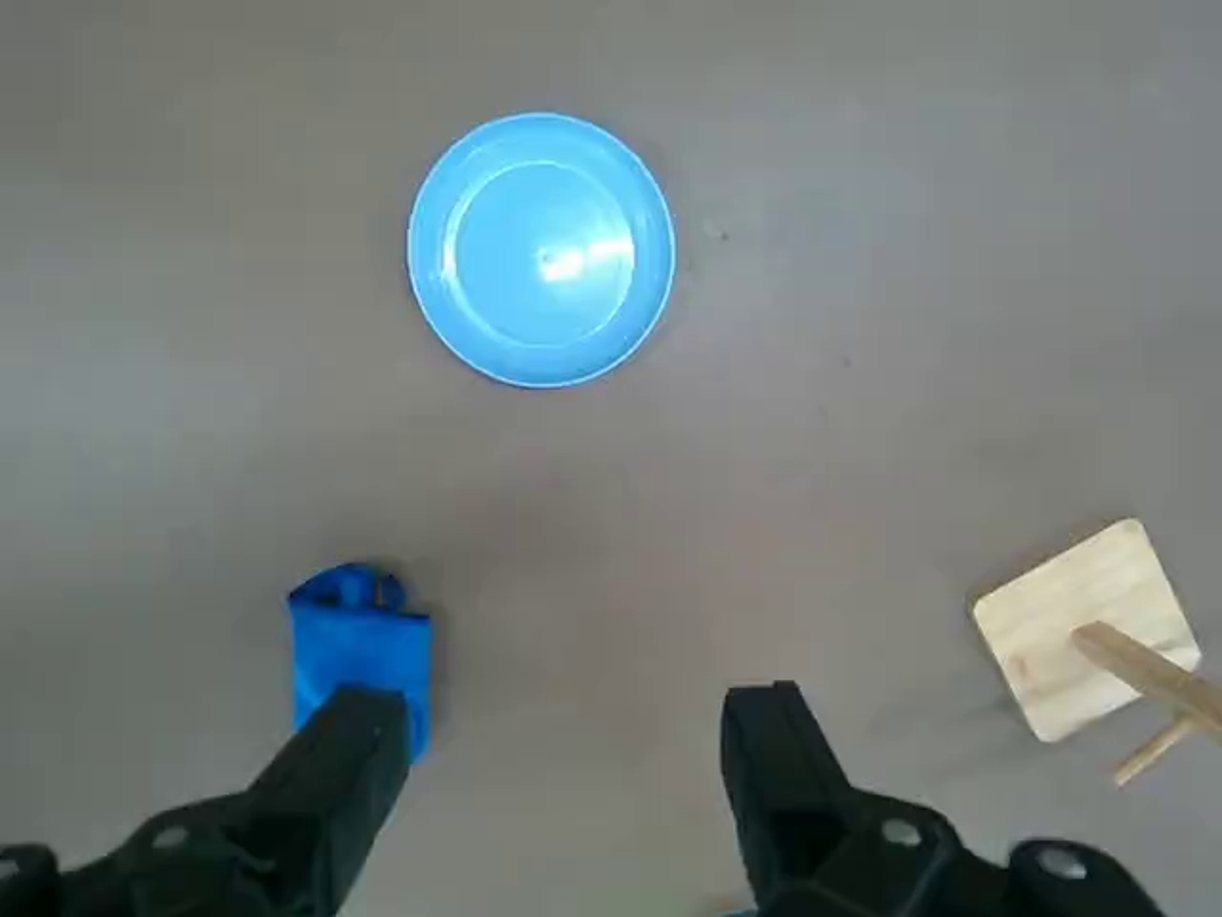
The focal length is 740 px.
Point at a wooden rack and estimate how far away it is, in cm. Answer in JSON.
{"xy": [1093, 660], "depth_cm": 62.1}
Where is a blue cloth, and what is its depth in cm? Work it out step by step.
Position in the image: (356, 652)
Edges: (293, 662), (432, 662)
Apparent size = 432 - 293 = 139 px
Physical size ~ 10.8 cm
Distance = focal length * physical size / apparent size = 740 * 10.8 / 139 = 57.5 cm
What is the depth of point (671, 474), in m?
0.608
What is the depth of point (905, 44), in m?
0.550
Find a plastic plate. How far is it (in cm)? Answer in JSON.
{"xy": [539, 249], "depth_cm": 56.4}
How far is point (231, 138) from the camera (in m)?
0.547
